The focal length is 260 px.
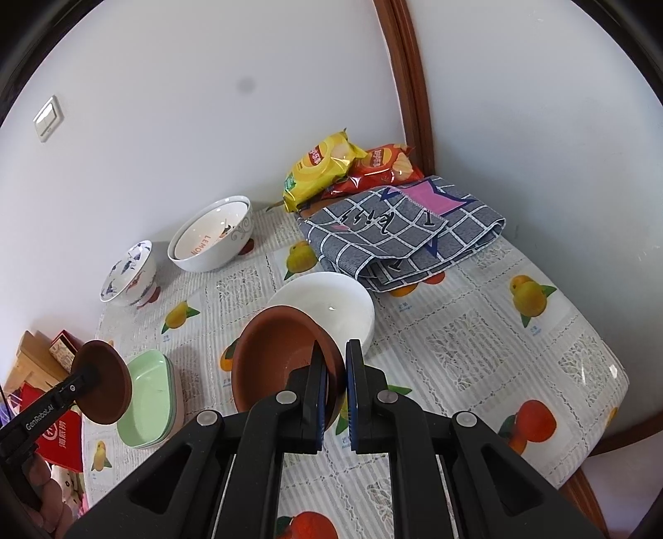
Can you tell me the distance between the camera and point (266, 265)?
0.411m

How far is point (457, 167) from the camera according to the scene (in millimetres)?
519

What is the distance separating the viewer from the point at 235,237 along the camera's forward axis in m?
0.405

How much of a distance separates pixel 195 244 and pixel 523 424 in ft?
2.074

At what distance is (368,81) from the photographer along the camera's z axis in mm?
461

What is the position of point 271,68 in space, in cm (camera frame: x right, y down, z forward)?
(-13.7, -44.6, 38.0)

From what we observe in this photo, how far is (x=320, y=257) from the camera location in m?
0.362

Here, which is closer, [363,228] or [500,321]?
[500,321]

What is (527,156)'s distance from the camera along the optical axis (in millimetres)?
315

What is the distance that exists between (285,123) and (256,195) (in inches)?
7.16

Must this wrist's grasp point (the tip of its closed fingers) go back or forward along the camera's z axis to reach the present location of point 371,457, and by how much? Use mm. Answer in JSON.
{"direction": "forward", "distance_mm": 74}

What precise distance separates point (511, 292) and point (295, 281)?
0.907 feet

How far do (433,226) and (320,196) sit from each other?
0.245 m

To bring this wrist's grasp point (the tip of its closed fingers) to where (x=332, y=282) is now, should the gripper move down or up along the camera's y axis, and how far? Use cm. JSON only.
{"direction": "up", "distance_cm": 3.6}

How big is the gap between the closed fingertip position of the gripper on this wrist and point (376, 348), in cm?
16.3

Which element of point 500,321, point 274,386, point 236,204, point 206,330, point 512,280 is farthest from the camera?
point 236,204

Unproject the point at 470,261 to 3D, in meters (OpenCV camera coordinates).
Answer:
(0.188, -0.029, 0.324)

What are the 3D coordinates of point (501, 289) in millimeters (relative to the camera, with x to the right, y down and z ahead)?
(215, 9, 285)

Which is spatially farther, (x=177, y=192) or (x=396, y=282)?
(x=177, y=192)

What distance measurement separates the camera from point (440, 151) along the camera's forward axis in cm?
54.6

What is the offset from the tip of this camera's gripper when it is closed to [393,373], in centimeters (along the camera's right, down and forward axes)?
(5.9, 6.1, 12.8)

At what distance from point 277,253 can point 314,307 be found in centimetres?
15.8

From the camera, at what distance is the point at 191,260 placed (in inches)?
15.10

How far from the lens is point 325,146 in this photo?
44.1 centimetres

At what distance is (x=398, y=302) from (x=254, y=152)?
44.5 cm

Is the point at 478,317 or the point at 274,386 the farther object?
the point at 478,317

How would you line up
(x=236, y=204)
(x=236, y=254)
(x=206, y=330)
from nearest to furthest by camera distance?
(x=206, y=330)
(x=236, y=254)
(x=236, y=204)
